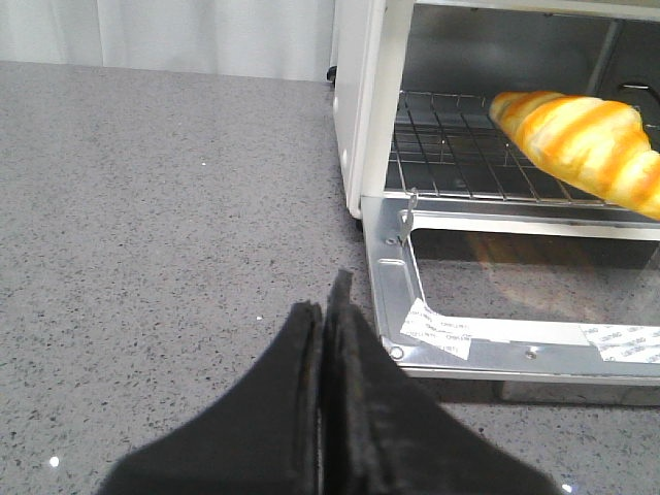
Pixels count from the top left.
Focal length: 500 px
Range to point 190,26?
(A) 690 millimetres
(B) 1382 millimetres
A
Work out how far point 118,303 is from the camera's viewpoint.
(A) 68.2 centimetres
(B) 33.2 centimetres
B
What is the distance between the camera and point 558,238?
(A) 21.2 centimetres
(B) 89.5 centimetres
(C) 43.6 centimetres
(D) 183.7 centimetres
C
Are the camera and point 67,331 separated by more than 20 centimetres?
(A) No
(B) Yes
B
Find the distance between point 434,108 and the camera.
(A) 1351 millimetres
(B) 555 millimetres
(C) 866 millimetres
B
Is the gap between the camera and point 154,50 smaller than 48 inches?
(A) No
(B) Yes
B
